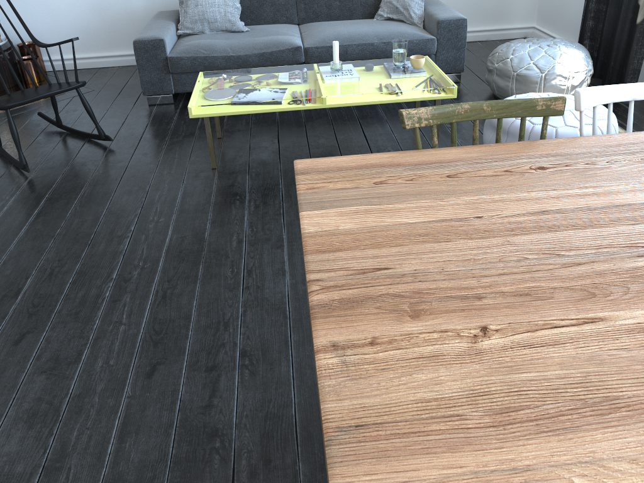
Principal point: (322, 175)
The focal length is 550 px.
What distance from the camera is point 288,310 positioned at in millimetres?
2048

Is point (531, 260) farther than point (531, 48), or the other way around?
point (531, 48)

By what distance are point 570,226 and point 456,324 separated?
1.33 feet

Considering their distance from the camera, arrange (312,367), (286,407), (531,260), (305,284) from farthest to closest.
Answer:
(305,284) → (312,367) → (286,407) → (531,260)

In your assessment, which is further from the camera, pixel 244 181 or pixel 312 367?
pixel 244 181

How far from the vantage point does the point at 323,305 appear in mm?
973

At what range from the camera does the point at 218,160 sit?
317 centimetres

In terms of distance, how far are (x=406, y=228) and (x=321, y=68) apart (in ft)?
37.8

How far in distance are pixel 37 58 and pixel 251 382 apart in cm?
395

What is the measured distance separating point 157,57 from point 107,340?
7.97 ft

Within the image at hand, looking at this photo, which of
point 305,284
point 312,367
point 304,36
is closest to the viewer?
point 312,367

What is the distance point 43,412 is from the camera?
166 centimetres

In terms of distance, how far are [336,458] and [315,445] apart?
2.96 ft

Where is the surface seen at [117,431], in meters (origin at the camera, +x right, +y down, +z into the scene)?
(-0.59, 0.74, 1.59)

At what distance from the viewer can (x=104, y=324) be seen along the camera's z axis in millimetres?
1992

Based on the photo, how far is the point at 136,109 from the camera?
13.1 feet

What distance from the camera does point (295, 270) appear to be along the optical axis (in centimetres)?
223

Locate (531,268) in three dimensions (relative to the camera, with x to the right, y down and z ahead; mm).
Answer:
(393, 174, 1038)

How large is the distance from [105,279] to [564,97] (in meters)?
1.81

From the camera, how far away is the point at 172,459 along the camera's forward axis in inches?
59.4

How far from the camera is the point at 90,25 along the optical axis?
15.9 ft

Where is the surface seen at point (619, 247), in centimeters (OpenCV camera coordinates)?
(58, 14, 108)

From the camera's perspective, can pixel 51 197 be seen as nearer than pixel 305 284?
No
